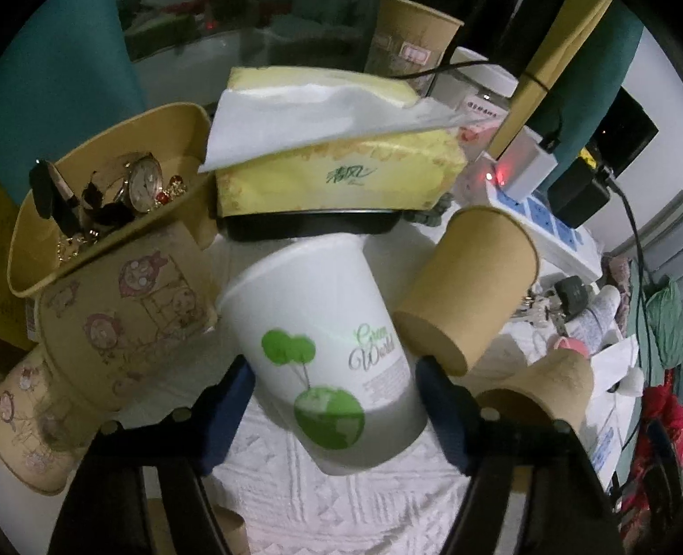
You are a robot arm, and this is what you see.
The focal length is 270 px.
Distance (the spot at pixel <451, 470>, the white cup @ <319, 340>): 133 millimeters
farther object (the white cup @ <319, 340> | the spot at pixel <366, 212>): The spot at pixel <366, 212>
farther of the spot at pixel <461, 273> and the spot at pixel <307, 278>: The spot at pixel <461, 273>
